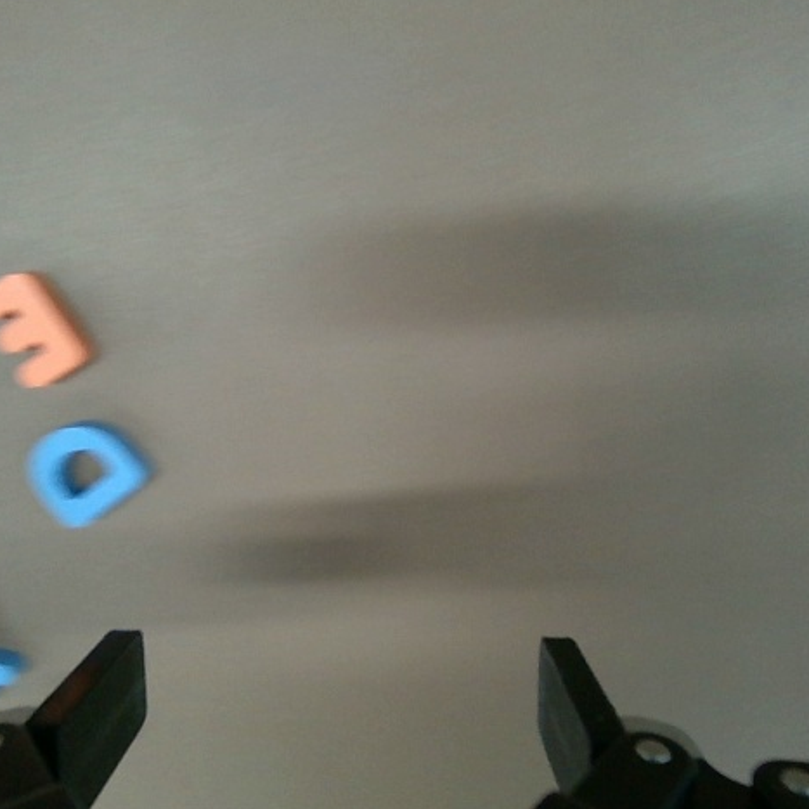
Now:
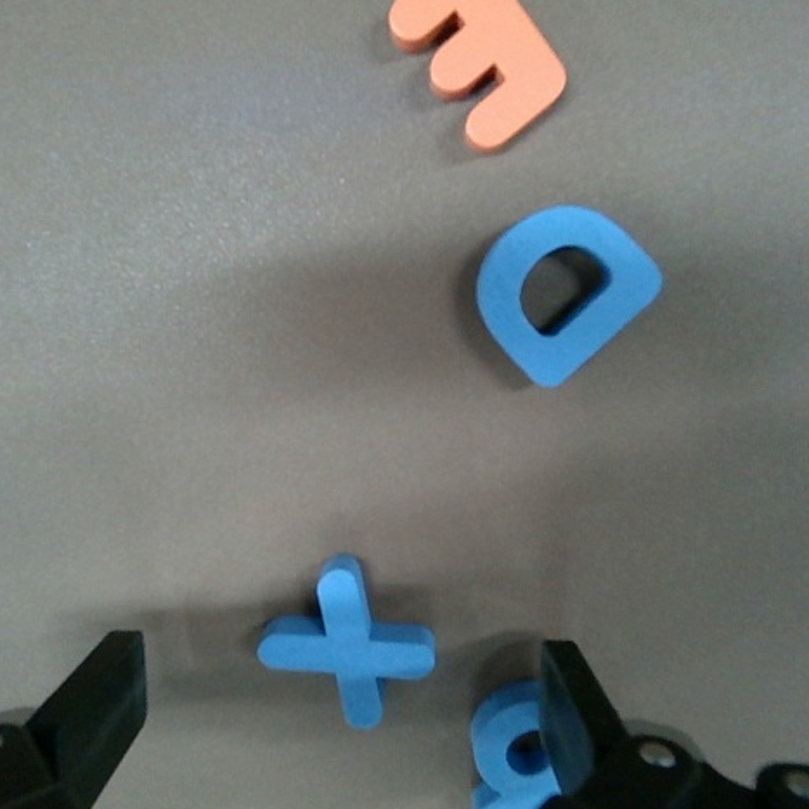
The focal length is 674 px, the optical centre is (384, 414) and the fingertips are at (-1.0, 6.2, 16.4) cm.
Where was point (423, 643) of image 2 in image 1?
[12, 664]
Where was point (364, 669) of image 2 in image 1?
out of view
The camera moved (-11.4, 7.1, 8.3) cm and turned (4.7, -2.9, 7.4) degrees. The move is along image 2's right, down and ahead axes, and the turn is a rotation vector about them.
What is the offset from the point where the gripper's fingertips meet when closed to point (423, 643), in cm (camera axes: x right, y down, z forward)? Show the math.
In image 1: (12, 664)
Lens distortion: small
Corrected for the turn = (12, 664) rotated by (-4.7, 2.9, -7.4) degrees = (81, 767)
Parallax in x = 81 − 423 = -342 px
Pixels from centre = 81 − 384 = -303 px
Depth = (focal length × move right − pixels from centre × move ahead) ÷ parallax = (674 × (-11.4) − (-303) × 8.3) ÷ (-342) = (-7683.6 − (-2514.9)) ÷ (-342) = -5168.7 ÷ (-342) = 15.1 cm
Right of the camera = (x − centre x) × depth ÷ focal length = (423 − 384) × 15.1 ÷ 674 = 0.9 cm
Down from the camera = (y − centre y) × depth ÷ focal length = (643 − 414) × 15.1 ÷ 674 = 5.1 cm
From the fingertips = (right, down, depth) − fingertips = (0.9, 5.1, 15.1) − (-1.0, 6.2, 16.4) = (1.9, -1.1, -1.3) cm
Is that point where the fingertips would close? maybe
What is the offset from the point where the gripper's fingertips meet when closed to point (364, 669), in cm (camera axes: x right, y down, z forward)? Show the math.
In image 1: out of view, so can't triangulate
Depth ≈ 14.5 cm
Right of the camera = (x − centre x) × depth ÷ focal length = (364 − 384) × 14.5 ÷ 674 = -0.4 cm
Down from the camera = (y − centre y) × depth ÷ focal length = (669 − 414) × 14.5 ÷ 674 = 5.5 cm
From the fingertips = (right, down, depth) − fingertips = (-0.4, 5.5, 14.5) − (-1.0, 6.2, 16.4) = (0.6, -0.7, -1.9) cm
Is that point where the fingertips would close? yes
